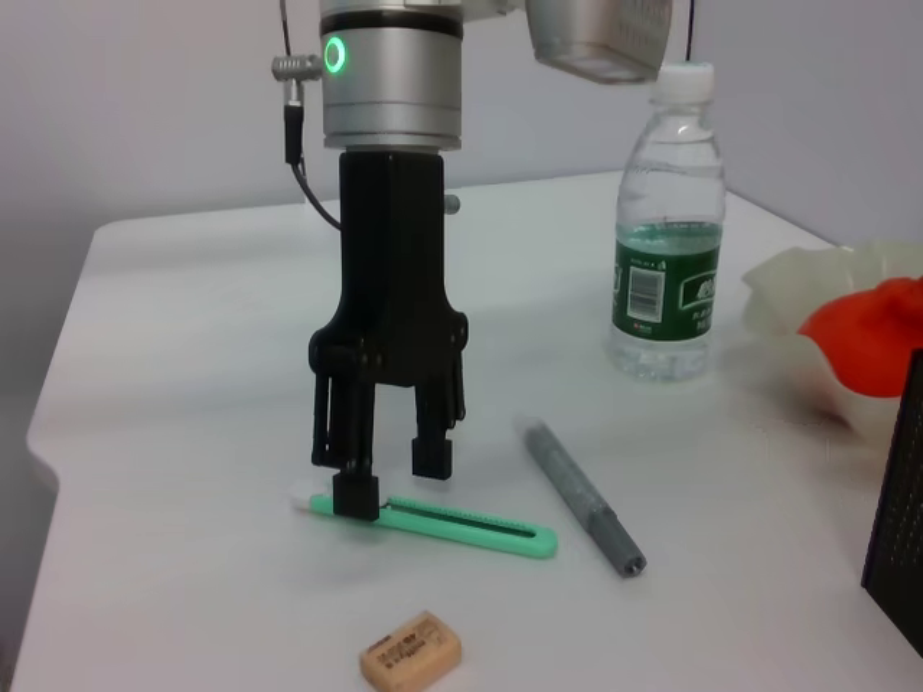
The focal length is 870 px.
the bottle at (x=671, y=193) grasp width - 0.057 m.
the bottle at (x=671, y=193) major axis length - 0.180 m.
